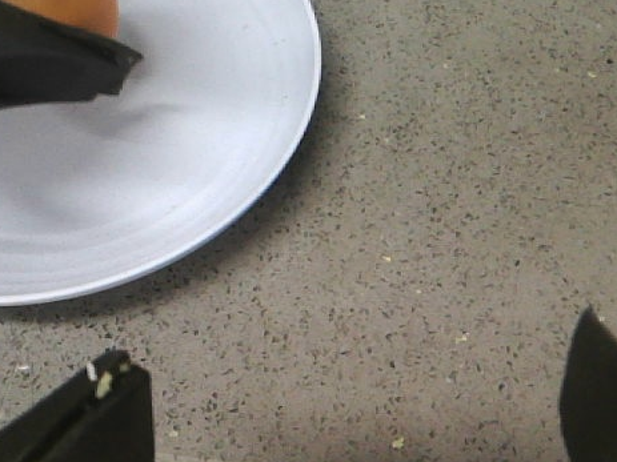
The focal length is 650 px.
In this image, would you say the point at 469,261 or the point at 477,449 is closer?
the point at 477,449

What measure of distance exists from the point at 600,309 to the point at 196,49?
0.713ft

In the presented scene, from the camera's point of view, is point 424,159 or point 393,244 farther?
point 424,159

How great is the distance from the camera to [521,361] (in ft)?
0.830

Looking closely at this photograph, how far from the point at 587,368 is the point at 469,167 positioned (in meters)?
0.201

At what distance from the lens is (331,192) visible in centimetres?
28.7

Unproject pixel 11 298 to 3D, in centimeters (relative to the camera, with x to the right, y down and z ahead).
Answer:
(-10.0, 2.3, 22.8)

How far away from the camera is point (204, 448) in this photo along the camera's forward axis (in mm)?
235

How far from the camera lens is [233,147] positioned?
287 mm

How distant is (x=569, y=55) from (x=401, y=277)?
0.157m

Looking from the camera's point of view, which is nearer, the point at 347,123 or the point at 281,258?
the point at 281,258

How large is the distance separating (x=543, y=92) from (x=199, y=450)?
0.741 ft

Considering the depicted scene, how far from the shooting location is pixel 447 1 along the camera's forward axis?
1.126 feet

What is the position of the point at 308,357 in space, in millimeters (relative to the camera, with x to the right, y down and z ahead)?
(0, 48, 251)

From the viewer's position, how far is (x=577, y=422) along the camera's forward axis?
0.107 meters

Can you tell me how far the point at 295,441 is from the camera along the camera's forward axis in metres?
0.237

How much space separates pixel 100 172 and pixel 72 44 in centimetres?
7.4

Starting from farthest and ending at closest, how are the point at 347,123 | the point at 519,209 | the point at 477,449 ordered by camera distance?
1. the point at 347,123
2. the point at 519,209
3. the point at 477,449

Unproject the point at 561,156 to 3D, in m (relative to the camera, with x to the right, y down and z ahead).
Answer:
(0.117, -0.035, 0.299)

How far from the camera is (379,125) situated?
11.98 inches

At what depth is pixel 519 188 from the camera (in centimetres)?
29.0

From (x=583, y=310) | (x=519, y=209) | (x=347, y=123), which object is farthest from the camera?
(x=347, y=123)

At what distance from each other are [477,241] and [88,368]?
20.0cm
